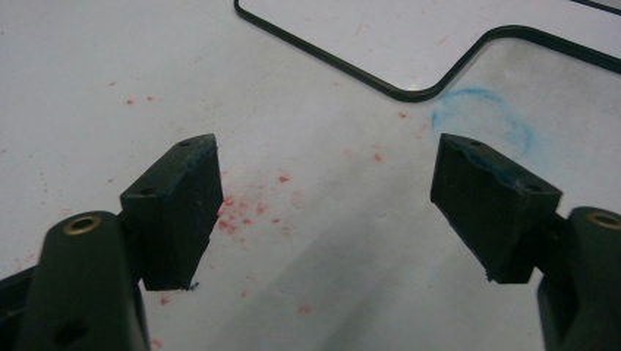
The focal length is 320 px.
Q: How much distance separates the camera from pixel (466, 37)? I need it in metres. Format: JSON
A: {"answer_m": 0.181}
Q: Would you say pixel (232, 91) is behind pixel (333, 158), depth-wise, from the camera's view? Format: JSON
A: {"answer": true}
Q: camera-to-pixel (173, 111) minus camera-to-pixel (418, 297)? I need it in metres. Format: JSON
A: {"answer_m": 0.062}
